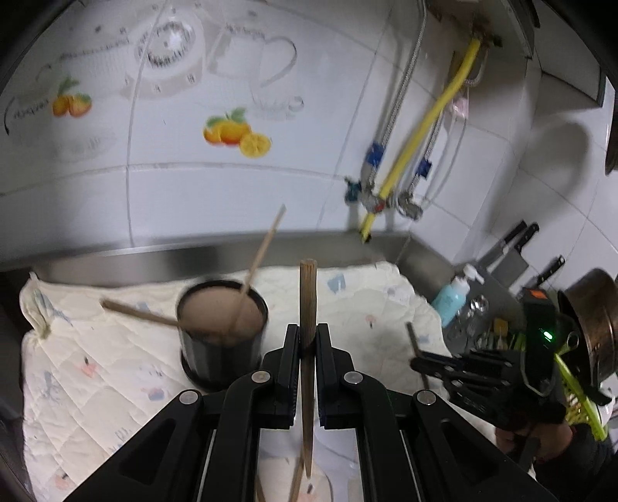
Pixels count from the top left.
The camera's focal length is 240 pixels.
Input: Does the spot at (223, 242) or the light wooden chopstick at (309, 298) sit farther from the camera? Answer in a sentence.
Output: For the spot at (223, 242) versus the light wooden chopstick at (309, 298), the deeper object is the spot at (223, 242).
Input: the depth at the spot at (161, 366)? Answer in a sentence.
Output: Relative to the camera, the spot at (161, 366) sits at a depth of 25.7 cm.
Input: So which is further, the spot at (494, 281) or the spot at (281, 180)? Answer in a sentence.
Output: Of the two, the spot at (494, 281) and the spot at (281, 180), the farther is the spot at (494, 281).
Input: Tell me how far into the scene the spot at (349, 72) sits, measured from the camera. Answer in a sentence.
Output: In this image, the depth of the spot at (349, 72) is roughly 27.5 cm.
